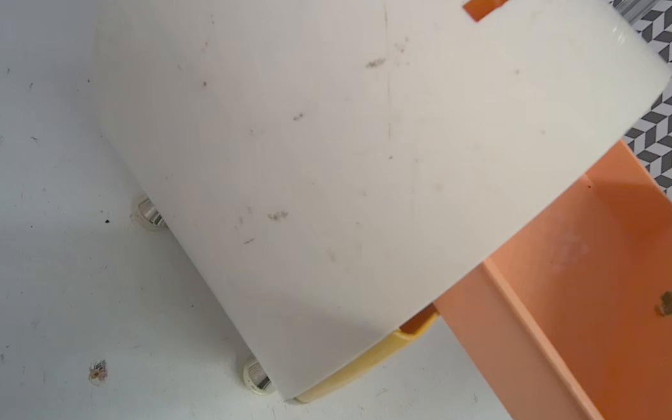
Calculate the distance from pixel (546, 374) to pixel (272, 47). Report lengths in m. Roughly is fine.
It's about 0.13m.

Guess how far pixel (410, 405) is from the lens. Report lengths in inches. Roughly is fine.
It's about 13in away.

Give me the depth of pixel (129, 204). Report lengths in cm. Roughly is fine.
It's 29cm away.

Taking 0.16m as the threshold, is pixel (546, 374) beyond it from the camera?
no

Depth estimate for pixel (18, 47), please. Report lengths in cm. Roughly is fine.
I'd estimate 31cm.

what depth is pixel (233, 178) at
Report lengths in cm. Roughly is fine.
I'd say 16cm.

